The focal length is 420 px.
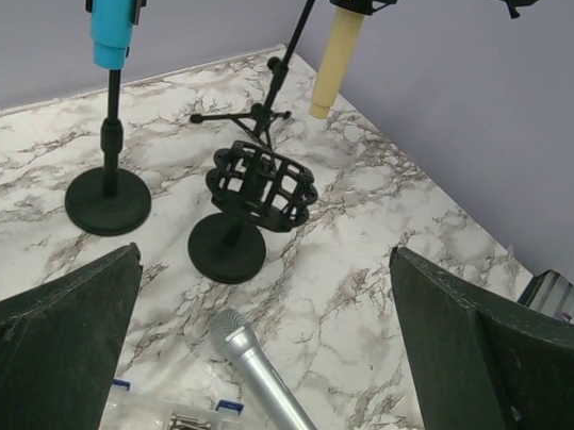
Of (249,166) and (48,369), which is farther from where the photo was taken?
(249,166)

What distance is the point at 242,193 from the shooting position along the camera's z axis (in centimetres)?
39.7

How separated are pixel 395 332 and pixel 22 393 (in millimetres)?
581

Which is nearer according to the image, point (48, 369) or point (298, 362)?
point (48, 369)

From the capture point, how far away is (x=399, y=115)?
2.899 ft

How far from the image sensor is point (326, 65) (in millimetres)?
504

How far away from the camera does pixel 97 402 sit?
11.7 cm

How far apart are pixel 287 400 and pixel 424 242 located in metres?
0.398

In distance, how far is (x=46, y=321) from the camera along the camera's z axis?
9.1 cm

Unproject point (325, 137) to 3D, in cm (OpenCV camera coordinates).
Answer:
(7.5, -15.1, 81.5)

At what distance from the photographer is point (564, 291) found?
79.1cm

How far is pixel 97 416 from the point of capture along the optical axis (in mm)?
117

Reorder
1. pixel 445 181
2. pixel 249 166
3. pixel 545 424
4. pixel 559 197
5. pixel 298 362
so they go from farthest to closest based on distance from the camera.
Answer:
pixel 445 181
pixel 559 197
pixel 298 362
pixel 249 166
pixel 545 424

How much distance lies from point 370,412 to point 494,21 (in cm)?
64.4

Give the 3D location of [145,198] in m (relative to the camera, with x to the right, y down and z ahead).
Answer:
(-0.197, -0.023, 0.577)

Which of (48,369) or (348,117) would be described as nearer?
(48,369)

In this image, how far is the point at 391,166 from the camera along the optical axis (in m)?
0.834

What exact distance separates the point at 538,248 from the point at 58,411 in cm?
89.2

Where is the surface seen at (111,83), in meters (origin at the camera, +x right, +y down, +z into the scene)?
(-0.178, -0.133, 0.415)

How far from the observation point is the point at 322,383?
526 millimetres

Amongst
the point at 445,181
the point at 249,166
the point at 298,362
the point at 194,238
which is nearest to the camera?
the point at 249,166

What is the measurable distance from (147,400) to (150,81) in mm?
536

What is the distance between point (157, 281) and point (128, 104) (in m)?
0.327
